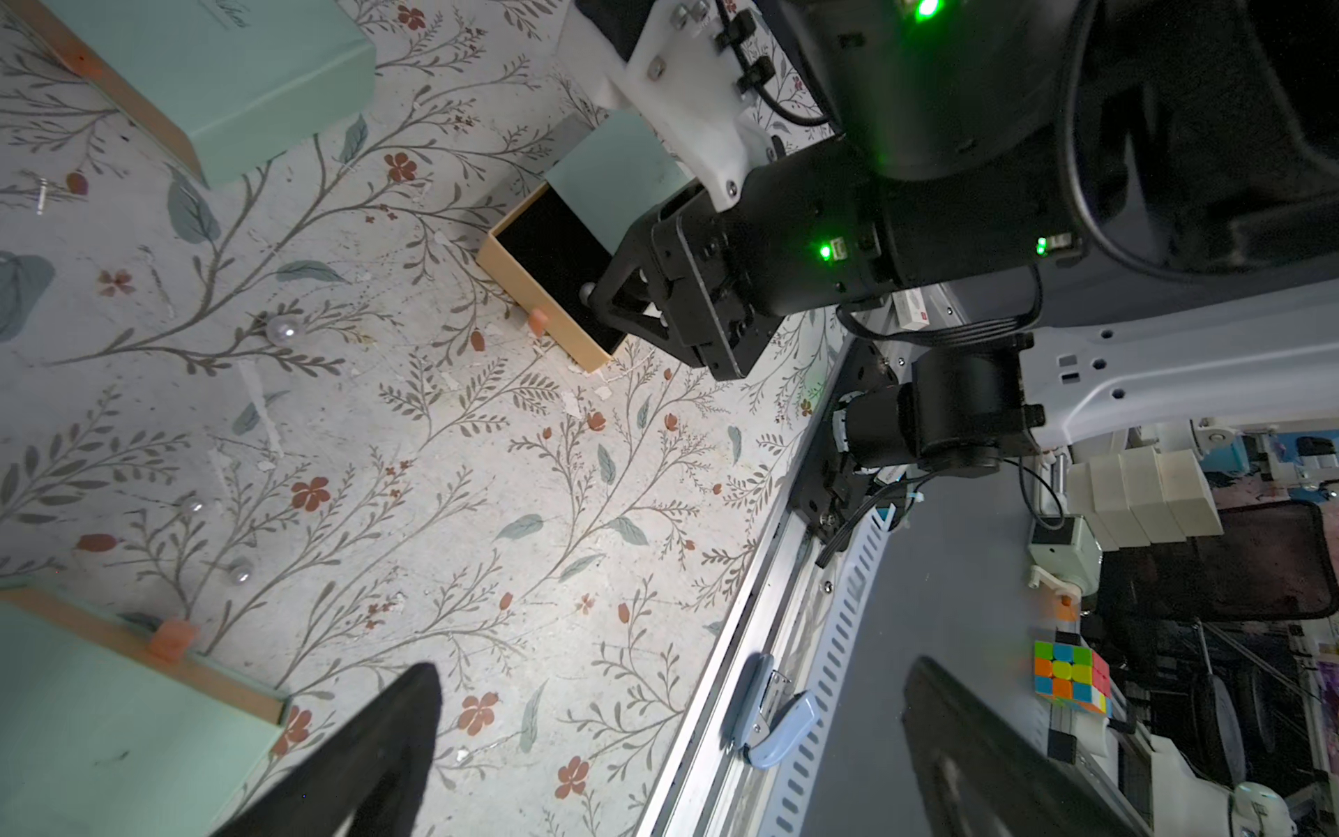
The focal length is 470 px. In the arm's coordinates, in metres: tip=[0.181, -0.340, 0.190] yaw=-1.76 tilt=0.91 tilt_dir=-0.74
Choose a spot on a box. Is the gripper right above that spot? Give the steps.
Box: at (230, 77)
Spot straight below the gripper: (472, 610)
Error right in the picture ≈ -0.121 m
Error up in the picture ≈ 0.194 m
Picture right, in the arm's axes = (cos(yaw), sin(yaw)) = (cos(-1.76), sin(-1.76)) = (-0.188, -0.982)
Picture up, in the arm's axes = (-sin(yaw), cos(yaw)) = (0.982, -0.188)
Move = error right × picture right + error up × picture up = -0.121 × (-0.188, -0.982) + 0.194 × (0.982, -0.188) = (0.213, 0.082) m
Target = tip + move = (0.181, -0.340) + (0.213, 0.082) = (0.394, -0.258) m
Length of the move = √(0.213² + 0.082²) = 0.228 m
Lined up (within 0.02 m)? 0.228 ≥ 0.02, so no
